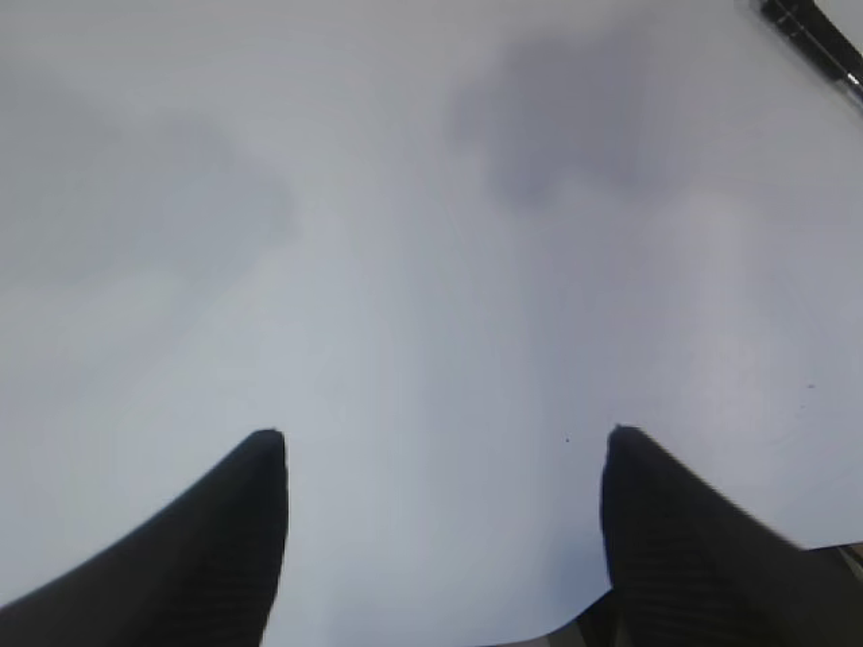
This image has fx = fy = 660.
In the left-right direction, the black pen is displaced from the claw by 143 mm right.
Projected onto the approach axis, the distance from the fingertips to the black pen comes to 185 mm.
